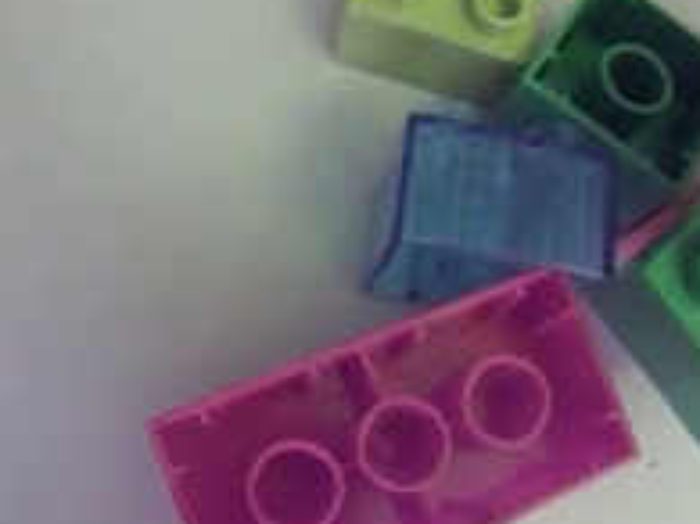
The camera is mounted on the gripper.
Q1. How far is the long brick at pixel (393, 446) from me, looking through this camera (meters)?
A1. Estimated at 0.104 meters.

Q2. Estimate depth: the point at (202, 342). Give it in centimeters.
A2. Looks like 13.1 centimeters.

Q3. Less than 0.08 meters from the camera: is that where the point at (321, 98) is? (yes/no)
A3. No

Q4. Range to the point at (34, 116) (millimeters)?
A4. 137 millimeters.

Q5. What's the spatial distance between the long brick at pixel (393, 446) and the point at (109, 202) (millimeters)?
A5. Close to 65 millimeters.

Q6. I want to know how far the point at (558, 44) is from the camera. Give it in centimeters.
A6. It's about 12.9 centimeters away.

